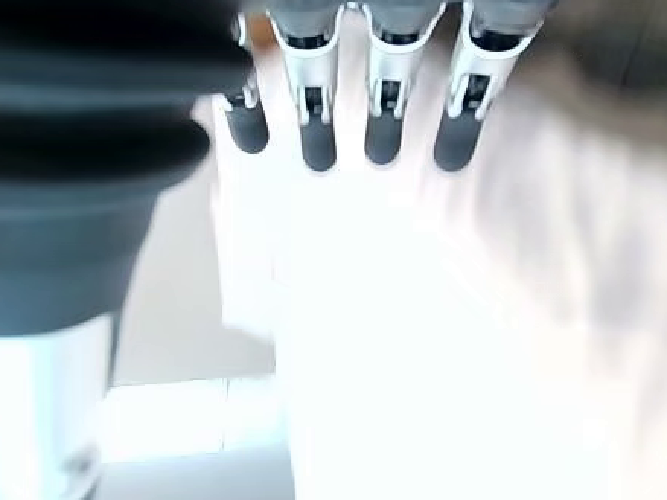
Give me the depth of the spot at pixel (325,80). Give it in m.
Close to 0.150 m.
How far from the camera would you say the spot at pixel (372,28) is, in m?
Close to 0.133 m.
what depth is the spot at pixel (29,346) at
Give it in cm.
6.1 cm or so.
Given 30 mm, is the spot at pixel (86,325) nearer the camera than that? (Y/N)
N
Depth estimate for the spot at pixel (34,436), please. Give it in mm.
68 mm, roughly.
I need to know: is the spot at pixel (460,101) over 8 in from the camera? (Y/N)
N
